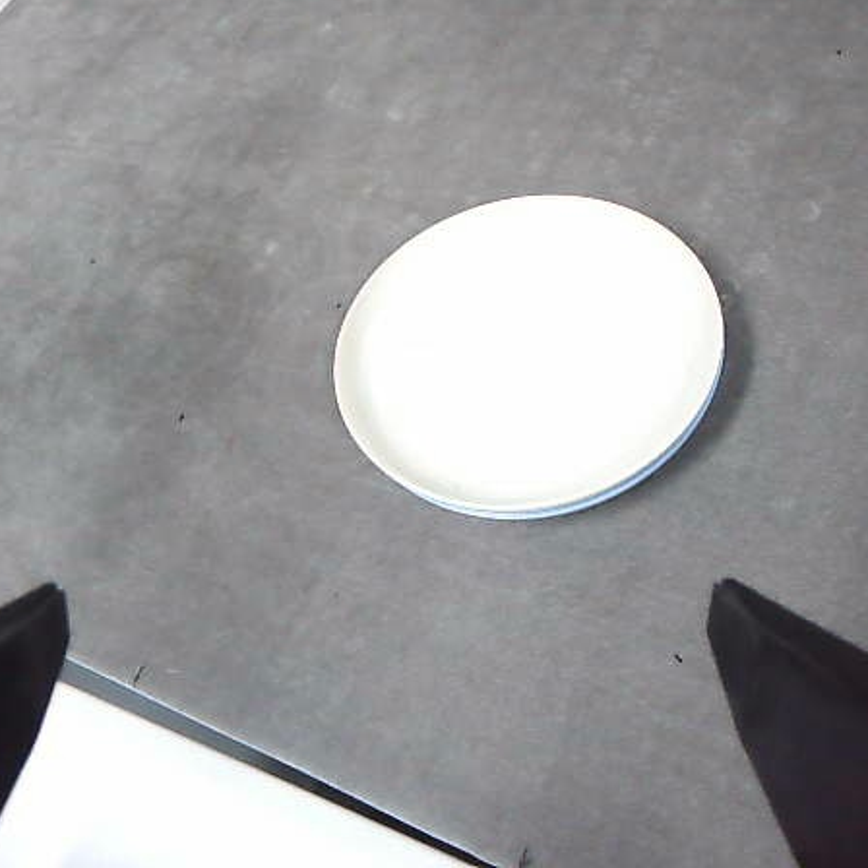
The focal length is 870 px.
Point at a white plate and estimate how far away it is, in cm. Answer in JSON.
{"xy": [529, 353], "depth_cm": 48.4}
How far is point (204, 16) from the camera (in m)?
0.764
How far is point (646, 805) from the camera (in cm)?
36.4
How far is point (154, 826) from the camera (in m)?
0.424
